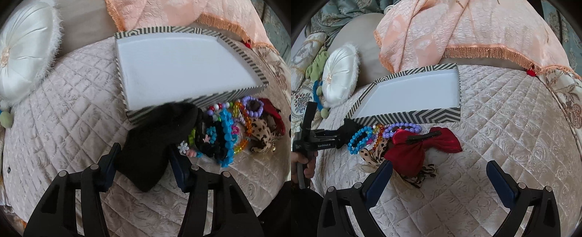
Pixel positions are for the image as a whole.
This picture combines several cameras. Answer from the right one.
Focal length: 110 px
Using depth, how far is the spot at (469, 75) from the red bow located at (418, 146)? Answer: 28.6cm
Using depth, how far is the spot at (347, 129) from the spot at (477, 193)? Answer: 30.4cm
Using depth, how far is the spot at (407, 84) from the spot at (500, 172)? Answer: 35.8cm
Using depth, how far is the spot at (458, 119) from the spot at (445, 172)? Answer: 9.6cm
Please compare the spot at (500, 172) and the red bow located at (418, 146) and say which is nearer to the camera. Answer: The spot at (500, 172)
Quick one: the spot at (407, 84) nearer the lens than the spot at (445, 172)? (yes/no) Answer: No
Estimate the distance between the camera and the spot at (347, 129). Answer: 21.6cm
